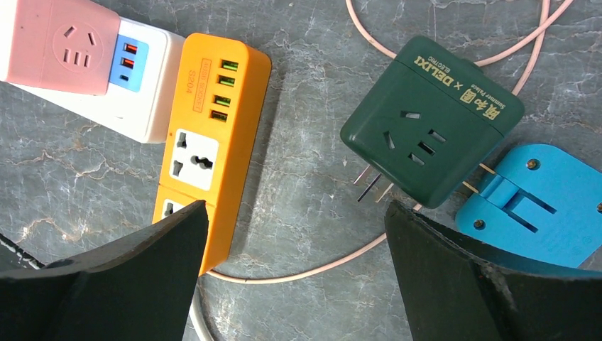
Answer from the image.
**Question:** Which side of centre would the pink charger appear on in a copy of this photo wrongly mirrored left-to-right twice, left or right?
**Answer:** left

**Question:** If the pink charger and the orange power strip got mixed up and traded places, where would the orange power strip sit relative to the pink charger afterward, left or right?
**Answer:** left

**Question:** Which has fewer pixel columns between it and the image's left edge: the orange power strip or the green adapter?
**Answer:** the orange power strip

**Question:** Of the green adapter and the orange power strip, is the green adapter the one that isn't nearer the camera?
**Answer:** no

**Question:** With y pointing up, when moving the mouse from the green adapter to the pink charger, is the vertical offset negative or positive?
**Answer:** positive

